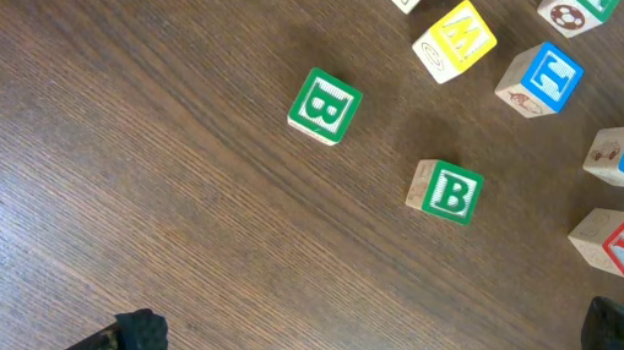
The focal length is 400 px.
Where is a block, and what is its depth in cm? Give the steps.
Location: (457, 40)
Endpoints: (425, 67), (483, 21)
Apparent size = √((483 - 425)² + (67 - 21)²) = 74 px
Physical size ≈ 4.0 cm
Depth = focal length × physical size / apparent size = 400 × 4.0 / 74 = 21.6 cm
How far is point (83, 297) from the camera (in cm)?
21.9
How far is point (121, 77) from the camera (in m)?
0.216
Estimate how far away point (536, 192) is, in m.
0.263
